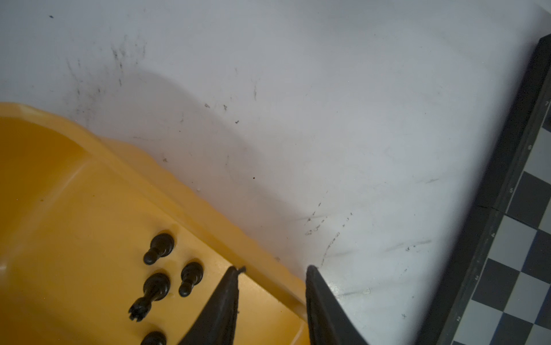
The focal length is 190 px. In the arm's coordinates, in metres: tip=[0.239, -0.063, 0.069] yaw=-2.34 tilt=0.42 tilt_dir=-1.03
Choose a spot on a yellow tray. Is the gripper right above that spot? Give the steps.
Yellow tray: pixel (89, 197)
Spot straight below the gripper: (262, 230)
Offset right in the picture ≈ -0.124 m
Offset up in the picture ≈ 0.029 m
Picture right, in the arm's axes = (cos(yaw), sin(yaw)) = (cos(-2.34), sin(-2.34)) = (-0.696, -0.718)
Picture up, in the arm's axes = (-sin(yaw), cos(yaw)) = (0.718, -0.696)
Move = offset right × picture right + offset up × picture up = -0.124 × (-0.696, -0.718) + 0.029 × (0.718, -0.696) = (0.107, 0.069) m
Target = tip + move = (0.239, -0.063) + (0.107, 0.069) = (0.346, 0.006) m
Distance to move = √(0.107² + 0.069²) = 0.127 m
Lined up (within 0.02 m)? 0.127 ≥ 0.02, so no
